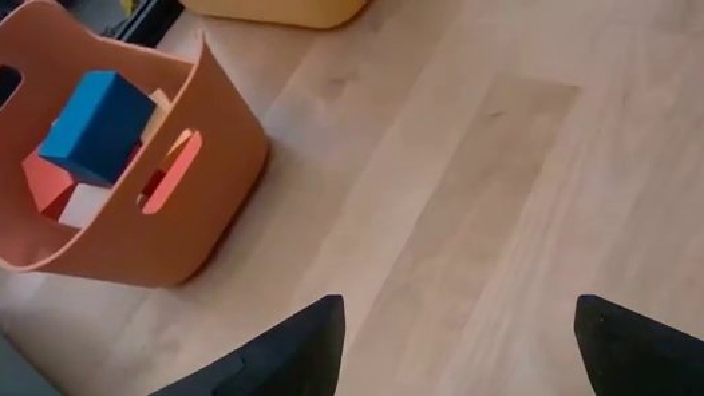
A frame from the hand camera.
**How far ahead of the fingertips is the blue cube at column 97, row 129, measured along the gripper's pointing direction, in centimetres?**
15.8 cm

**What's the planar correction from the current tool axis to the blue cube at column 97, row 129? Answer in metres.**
Left: 0.195 m, up: 0.034 m

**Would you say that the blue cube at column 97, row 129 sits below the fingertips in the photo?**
No

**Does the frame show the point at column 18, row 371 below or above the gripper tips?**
Below

